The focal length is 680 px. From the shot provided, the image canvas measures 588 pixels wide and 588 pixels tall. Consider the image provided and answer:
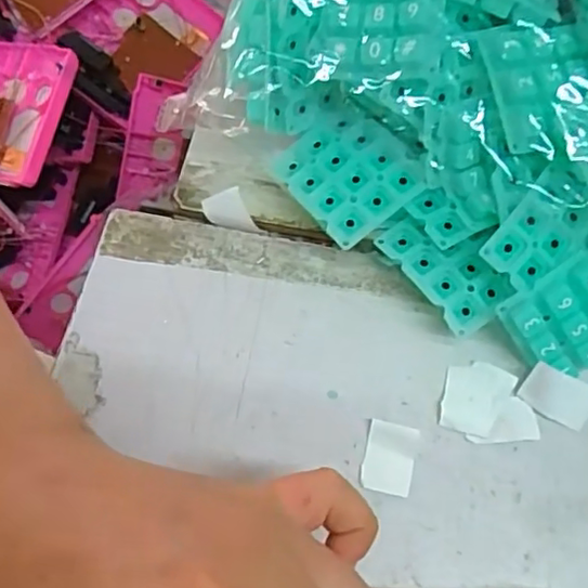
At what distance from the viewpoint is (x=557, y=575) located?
0.260m

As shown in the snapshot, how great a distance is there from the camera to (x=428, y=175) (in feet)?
0.972

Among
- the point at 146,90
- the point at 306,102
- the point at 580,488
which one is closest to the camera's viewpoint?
the point at 580,488

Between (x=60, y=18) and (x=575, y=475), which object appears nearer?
(x=575, y=475)

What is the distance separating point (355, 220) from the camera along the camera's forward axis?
0.293 metres

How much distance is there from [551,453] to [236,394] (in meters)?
0.135

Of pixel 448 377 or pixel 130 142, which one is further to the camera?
pixel 130 142

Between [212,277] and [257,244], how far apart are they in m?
0.028

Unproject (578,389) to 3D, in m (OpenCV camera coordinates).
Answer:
(0.118, 0.040, 0.282)

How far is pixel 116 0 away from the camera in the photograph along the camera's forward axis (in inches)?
28.02

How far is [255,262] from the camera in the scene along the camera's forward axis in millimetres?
323

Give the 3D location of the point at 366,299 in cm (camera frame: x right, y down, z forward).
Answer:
(3.3, 0.3, 31.5)

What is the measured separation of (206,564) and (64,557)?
3.5cm

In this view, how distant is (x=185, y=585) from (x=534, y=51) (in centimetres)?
23.5

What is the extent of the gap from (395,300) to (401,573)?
0.119 metres

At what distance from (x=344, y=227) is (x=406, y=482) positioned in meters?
0.110

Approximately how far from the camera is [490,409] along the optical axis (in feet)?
0.940

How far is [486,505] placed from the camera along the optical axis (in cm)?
27.3

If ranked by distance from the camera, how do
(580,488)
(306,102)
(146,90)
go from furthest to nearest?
(146,90), (306,102), (580,488)

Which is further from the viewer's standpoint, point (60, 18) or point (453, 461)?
point (60, 18)

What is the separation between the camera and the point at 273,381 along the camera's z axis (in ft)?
0.972

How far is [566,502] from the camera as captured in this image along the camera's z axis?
0.273 m

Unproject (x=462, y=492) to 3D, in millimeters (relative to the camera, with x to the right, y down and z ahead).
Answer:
(69, 81, 275)
